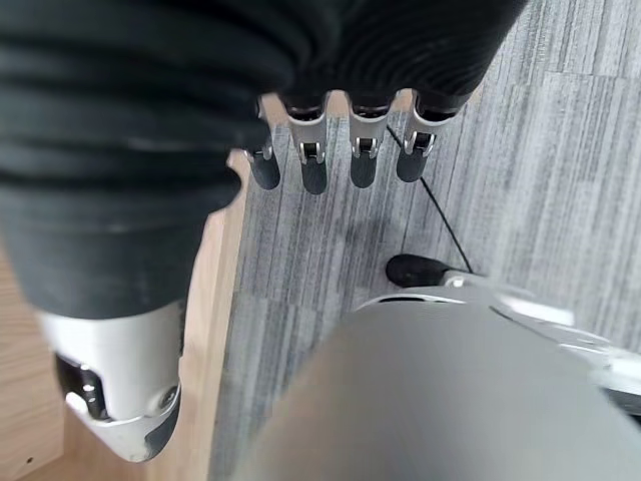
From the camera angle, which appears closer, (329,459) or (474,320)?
(329,459)

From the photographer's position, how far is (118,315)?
64mm

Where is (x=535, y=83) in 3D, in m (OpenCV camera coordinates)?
(0.348, -0.260, 0.472)

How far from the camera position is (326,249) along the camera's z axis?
1.867 feet

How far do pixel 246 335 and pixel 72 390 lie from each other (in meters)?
0.569

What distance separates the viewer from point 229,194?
0.070 metres

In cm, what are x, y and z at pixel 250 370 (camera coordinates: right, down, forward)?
(-10.4, 22.4, 62.1)

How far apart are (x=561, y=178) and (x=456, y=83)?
52.3cm

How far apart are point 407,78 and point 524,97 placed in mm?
541

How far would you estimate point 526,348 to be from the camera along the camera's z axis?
100 millimetres

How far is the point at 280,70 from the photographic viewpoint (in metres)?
0.065

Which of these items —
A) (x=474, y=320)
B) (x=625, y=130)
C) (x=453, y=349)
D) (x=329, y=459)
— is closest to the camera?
(x=329, y=459)

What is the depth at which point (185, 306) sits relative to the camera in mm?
81

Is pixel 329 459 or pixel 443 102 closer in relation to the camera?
pixel 329 459

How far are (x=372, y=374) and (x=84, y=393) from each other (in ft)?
0.227

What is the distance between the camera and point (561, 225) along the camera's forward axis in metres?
0.473

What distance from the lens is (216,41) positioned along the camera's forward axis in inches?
2.04

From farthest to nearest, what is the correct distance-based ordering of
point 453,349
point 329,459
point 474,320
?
point 474,320 > point 453,349 > point 329,459

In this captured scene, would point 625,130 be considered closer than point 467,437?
No

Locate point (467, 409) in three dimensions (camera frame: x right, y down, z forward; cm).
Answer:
(3.7, 3.5, 7.2)

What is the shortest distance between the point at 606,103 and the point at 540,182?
0.459 ft

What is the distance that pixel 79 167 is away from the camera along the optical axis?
0.049m

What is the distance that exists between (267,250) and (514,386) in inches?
21.09
